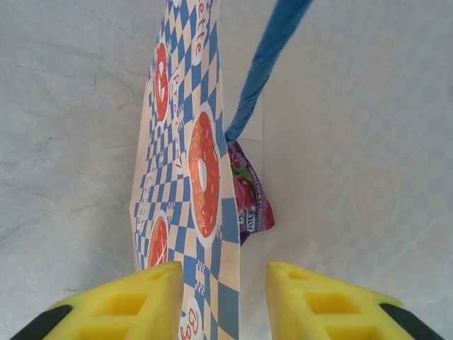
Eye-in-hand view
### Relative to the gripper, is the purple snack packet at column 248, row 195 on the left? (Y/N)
N

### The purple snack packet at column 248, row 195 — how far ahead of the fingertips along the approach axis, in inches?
8.6 inches

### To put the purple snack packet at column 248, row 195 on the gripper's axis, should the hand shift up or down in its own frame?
down

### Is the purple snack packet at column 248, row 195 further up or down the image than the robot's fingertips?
up

